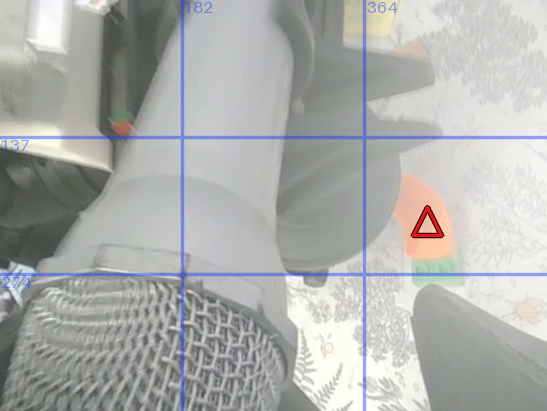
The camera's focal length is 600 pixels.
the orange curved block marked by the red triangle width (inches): 1.3
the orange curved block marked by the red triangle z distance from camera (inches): 16.5
